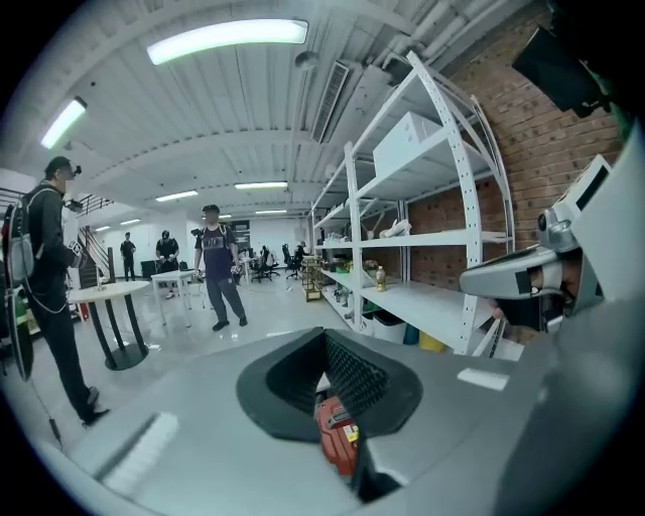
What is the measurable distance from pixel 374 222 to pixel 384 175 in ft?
4.14

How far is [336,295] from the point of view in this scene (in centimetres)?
222.0

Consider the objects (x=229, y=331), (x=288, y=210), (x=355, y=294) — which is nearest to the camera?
(x=355, y=294)

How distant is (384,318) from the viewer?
3.359ft

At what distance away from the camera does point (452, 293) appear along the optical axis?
899mm

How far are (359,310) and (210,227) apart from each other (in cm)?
199.7

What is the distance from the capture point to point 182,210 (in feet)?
13.45

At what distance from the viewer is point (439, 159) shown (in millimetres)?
599

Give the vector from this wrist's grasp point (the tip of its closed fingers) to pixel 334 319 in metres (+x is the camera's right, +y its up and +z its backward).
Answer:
(0.175, -0.842, -1.850)

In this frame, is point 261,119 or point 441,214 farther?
point 261,119

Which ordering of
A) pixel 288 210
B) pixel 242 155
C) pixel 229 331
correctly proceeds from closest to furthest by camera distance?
pixel 229 331 → pixel 242 155 → pixel 288 210

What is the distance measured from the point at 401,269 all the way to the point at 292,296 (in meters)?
2.30

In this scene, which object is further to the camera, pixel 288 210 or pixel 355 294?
pixel 288 210

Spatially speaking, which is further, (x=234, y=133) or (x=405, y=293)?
(x=234, y=133)

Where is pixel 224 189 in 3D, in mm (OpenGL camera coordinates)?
(-2769, 1858, -3731)

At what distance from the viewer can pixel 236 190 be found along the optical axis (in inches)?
157.15

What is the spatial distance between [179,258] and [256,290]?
3218 millimetres

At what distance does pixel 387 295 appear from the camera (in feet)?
3.54

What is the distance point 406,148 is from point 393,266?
53.34 inches

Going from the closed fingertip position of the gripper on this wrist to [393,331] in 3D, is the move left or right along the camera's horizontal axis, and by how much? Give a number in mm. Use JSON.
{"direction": "right", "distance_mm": 482}

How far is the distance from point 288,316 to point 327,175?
7.308 ft

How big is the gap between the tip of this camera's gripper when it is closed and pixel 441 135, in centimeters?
78.1

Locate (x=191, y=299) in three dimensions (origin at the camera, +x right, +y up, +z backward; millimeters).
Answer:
(-2884, -1021, -2719)

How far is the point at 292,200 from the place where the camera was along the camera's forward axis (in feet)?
16.51

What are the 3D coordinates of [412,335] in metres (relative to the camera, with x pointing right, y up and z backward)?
(0.700, -0.615, -0.968)

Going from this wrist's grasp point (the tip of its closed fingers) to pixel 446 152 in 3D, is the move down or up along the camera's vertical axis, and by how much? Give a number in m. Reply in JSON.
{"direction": "up", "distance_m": 0.552}

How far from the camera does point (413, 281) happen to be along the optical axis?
1357mm
